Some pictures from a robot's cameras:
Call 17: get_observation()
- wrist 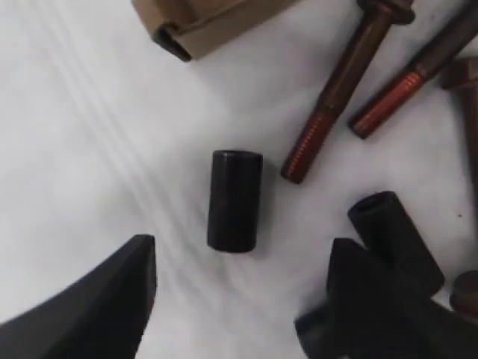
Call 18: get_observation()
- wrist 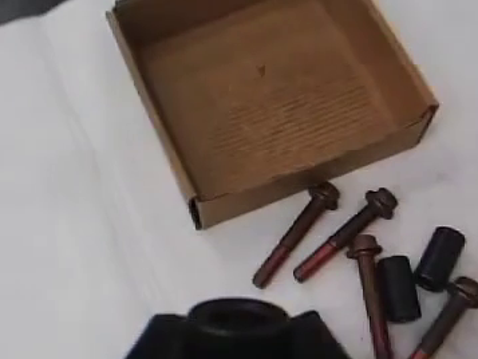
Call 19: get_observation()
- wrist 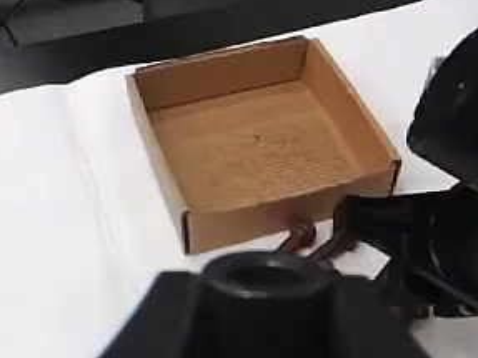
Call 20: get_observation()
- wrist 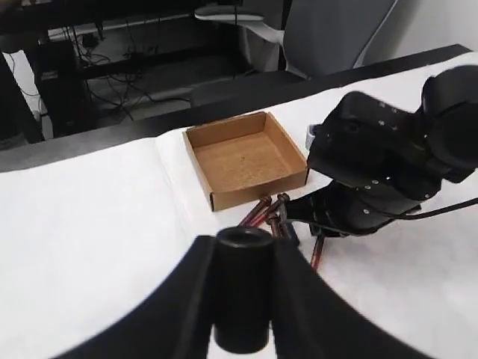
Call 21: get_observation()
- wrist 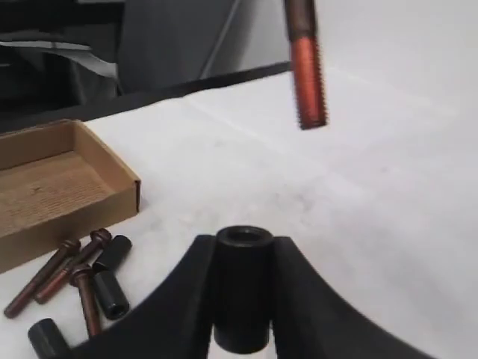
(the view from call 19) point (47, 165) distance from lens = 0.593 meters
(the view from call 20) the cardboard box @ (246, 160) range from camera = 0.595 meters
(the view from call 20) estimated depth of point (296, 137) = 0.643 meters
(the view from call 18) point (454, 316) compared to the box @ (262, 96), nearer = Point (454, 316)
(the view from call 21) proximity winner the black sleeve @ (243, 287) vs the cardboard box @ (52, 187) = The black sleeve
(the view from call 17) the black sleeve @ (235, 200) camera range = 0.127 meters
